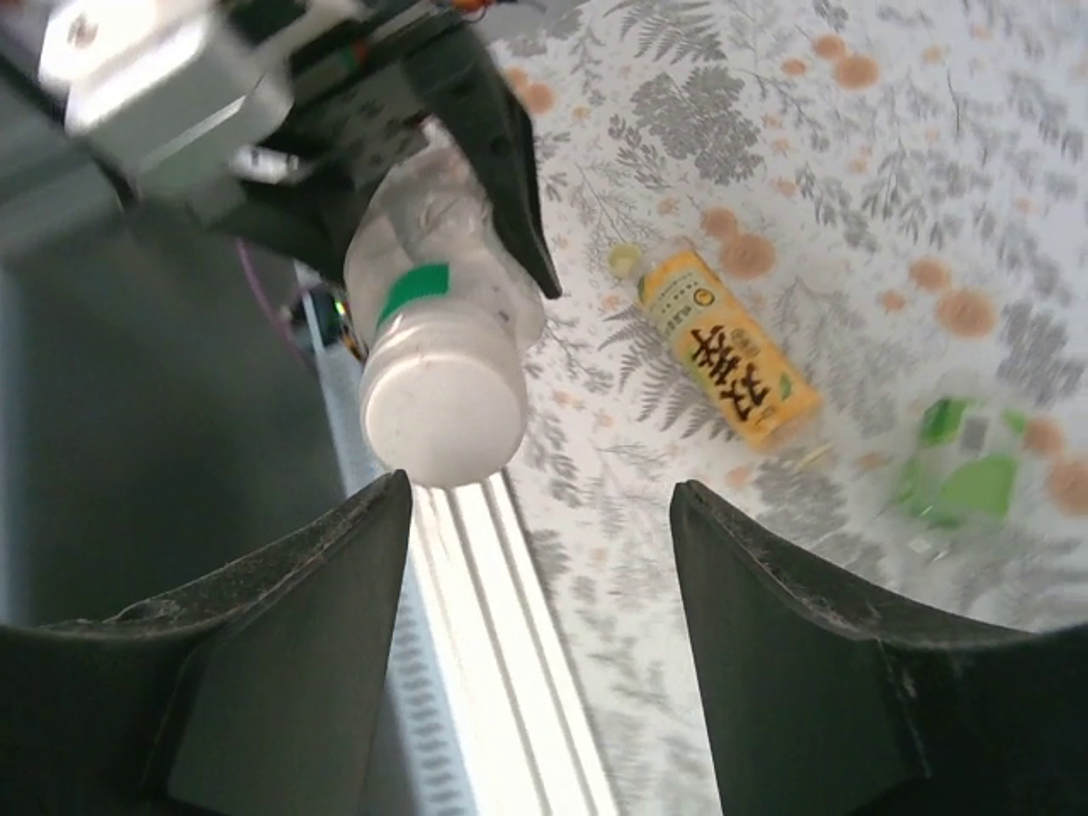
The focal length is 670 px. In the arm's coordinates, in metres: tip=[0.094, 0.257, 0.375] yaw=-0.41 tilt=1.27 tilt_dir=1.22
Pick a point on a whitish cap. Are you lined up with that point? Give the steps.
Whitish cap: pixel (444, 405)
Where the gripper would land if lowered vertically: (649, 625)
Error right in the picture ~ -0.020 m
Error up in the picture ~ 0.019 m
Picture right, in the arm's axes = (cos(yaw), sin(yaw)) = (cos(-0.41), sin(-0.41)) = (0.917, -0.399)
Picture up, in the arm's axes = (-sin(yaw), cos(yaw)) = (0.399, 0.917)
Move = error right * picture right + error up * picture up = -0.020 * (0.917, -0.399) + 0.019 * (0.399, 0.917) = (-0.011, 0.025) m
Goal = tip + move = (0.094, 0.257) + (-0.011, 0.025) = (0.083, 0.282) m
Length of the move = sqrt((-0.011)**2 + 0.025**2) = 0.027 m
Lined up (within 0.02 m)? 0.027 >= 0.02, so no
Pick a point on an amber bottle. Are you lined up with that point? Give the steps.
Amber bottle: pixel (730, 356)
Where the gripper would land if lowered vertically: (649, 625)
Error right in the picture ~ 0.071 m
Error up in the picture ~ 0.178 m
Picture right, in the arm's axes = (cos(yaw), sin(yaw)) = (cos(-0.41), sin(-0.41)) = (0.917, -0.399)
Picture up, in the arm's axes = (-sin(yaw), cos(yaw)) = (0.399, 0.917)
Move = error right * picture right + error up * picture up = 0.071 * (0.917, -0.399) + 0.178 * (0.399, 0.917) = (0.136, 0.135) m
Goal = tip + move = (0.094, 0.257) + (0.136, 0.135) = (0.230, 0.392) m
Length of the move = sqrt(0.136**2 + 0.135**2) = 0.192 m
Lined up (within 0.02 m)? 0.192 >= 0.02, so no
